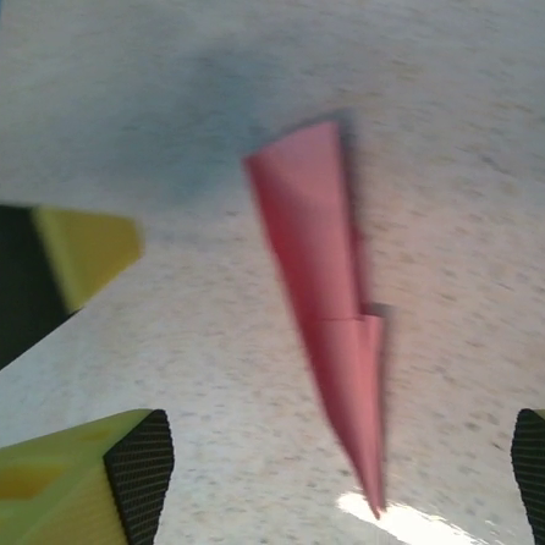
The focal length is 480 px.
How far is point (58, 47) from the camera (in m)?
0.463
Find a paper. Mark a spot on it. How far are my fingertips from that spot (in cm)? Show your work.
Where the fingertips would meet: pixel (342, 434), depth ≈ 9.3 cm
Paper: pixel (297, 172), depth ≈ 26.1 cm
Ahead = object depth − fingertip depth = 26.1 − 9.3 = 16.8 cm
Right of the fingertips ≈ -2.2 cm
Down from the fingertips ≈ -8.0 cm
Distance = √(ahead² + right² + down²) = √(16.8² + (-2.2)² + (-8.0)²) = 18.7 cm
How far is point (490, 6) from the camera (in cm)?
21.2
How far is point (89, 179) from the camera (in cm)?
40.3
